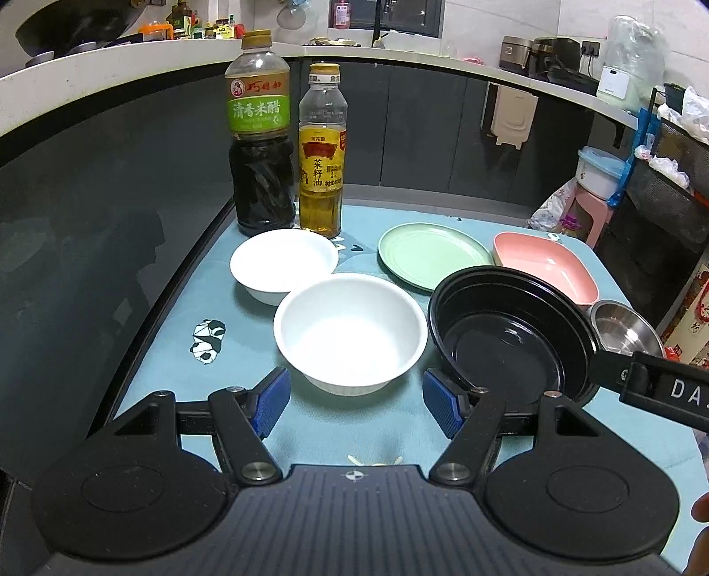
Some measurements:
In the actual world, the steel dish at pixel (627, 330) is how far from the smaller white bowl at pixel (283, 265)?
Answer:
I'd say 40.6 cm.
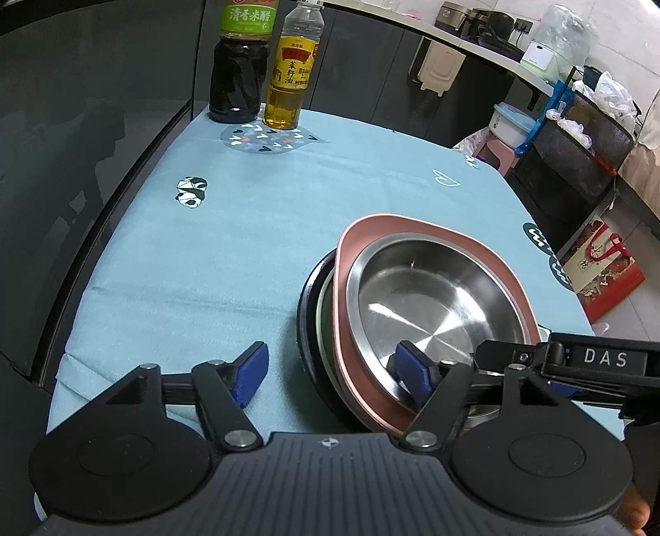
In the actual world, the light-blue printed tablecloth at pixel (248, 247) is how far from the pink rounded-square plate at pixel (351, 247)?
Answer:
I'd say 11.1 cm.
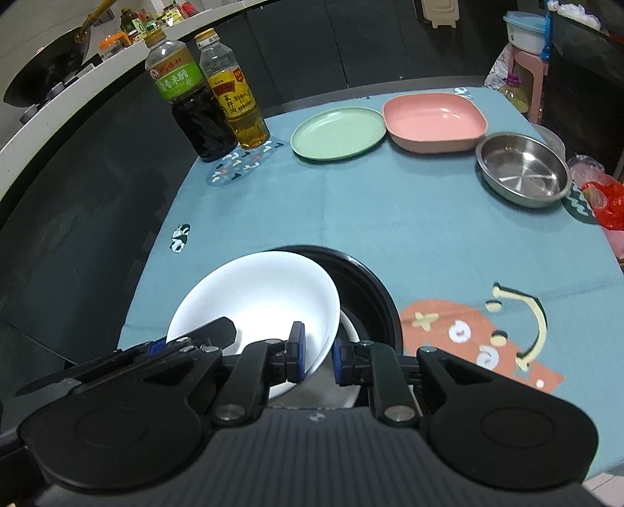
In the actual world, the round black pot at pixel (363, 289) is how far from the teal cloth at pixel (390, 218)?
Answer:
I'd say 10.8 cm.
